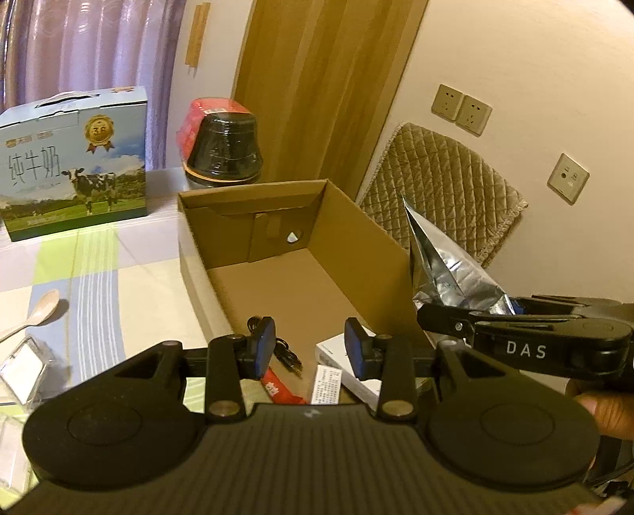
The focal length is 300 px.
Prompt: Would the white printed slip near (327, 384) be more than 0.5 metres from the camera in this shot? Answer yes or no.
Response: No

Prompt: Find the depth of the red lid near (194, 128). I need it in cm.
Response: Around 40.7 centimetres

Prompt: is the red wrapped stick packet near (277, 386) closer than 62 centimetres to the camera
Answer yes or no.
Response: Yes

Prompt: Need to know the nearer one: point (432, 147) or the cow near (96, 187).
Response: The cow near (96, 187)

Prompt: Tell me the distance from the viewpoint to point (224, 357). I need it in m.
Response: Around 0.085 metres

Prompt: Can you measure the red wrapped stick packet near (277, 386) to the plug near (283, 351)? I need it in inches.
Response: Around 2.3 inches

